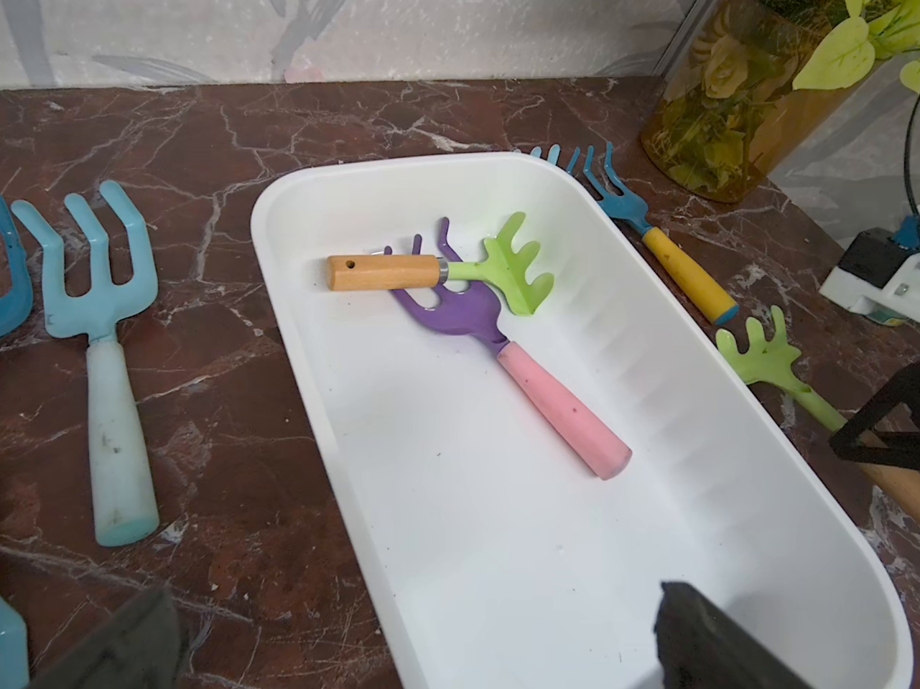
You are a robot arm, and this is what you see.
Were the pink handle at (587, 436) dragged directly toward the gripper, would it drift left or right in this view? left
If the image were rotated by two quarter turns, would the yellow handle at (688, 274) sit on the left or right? left
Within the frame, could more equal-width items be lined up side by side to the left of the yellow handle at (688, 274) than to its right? yes
